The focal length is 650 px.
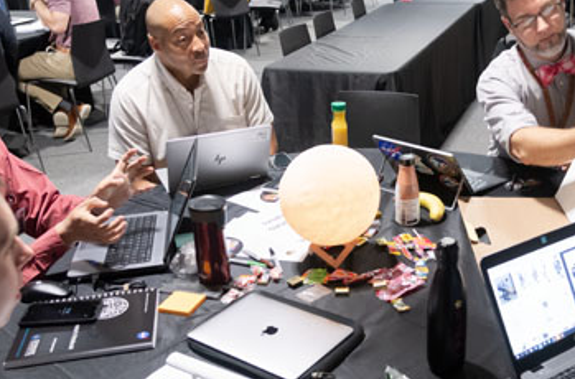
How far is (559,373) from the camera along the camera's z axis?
47.7 inches

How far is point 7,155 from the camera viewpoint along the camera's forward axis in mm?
2300

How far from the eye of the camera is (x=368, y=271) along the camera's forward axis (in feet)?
5.40

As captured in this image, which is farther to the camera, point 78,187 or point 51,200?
point 78,187

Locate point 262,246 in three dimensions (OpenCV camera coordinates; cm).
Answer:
(-7, 16, 183)

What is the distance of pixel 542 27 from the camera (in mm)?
2207

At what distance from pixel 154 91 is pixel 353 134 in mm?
922

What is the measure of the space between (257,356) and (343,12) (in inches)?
355

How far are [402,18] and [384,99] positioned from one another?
2.74 metres

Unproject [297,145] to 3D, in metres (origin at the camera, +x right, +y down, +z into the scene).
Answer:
(0.07, -0.29, 4.33)

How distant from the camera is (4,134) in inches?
205

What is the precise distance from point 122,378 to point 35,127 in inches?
183

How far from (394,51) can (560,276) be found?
325 centimetres

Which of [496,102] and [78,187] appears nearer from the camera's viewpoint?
[496,102]

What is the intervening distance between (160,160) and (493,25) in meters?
4.94

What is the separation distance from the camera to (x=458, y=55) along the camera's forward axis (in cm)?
531

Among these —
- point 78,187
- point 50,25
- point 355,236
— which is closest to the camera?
point 355,236

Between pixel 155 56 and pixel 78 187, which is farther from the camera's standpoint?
pixel 78 187

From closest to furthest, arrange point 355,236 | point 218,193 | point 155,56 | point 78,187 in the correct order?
1. point 355,236
2. point 218,193
3. point 155,56
4. point 78,187

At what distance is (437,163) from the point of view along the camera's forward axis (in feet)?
6.08

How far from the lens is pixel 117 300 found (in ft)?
5.32

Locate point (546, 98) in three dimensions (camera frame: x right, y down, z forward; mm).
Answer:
(956, -339, 2332)

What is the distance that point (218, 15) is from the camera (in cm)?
671
